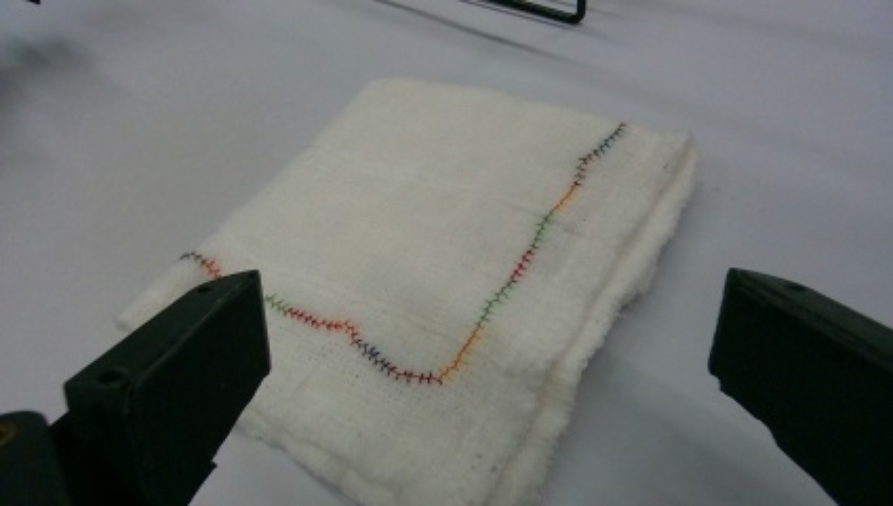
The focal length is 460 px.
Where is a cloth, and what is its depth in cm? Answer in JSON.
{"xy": [453, 285], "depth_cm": 14.0}
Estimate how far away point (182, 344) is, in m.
0.066
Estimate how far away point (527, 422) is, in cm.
11.6
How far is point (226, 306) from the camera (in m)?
0.077
